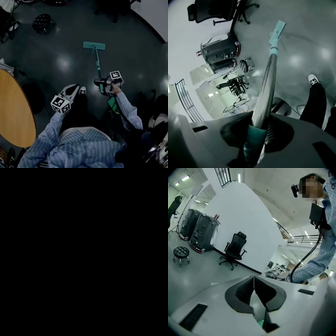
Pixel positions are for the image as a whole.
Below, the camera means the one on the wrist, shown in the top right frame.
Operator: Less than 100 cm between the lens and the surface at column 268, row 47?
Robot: Yes.
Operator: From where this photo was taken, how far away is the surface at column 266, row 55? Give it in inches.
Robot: 33.3 in.
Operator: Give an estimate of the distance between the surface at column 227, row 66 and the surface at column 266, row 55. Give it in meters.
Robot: 1.852 m.
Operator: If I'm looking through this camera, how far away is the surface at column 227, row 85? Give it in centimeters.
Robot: 203.5 cm.
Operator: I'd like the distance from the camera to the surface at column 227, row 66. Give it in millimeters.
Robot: 2147 mm.
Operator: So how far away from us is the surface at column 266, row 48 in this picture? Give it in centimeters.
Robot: 76.9 cm.
